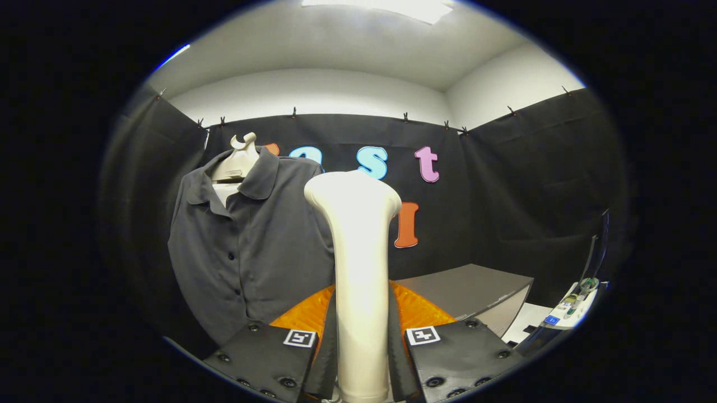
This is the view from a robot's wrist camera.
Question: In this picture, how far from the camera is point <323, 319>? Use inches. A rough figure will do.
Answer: 3 in.

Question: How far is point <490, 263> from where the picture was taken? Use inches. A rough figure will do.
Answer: 43 in.

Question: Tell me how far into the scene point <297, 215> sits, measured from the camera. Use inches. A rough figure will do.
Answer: 14 in.

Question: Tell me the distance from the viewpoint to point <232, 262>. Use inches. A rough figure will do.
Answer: 12 in.

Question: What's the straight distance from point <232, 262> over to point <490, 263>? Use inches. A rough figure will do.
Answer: 60 in.

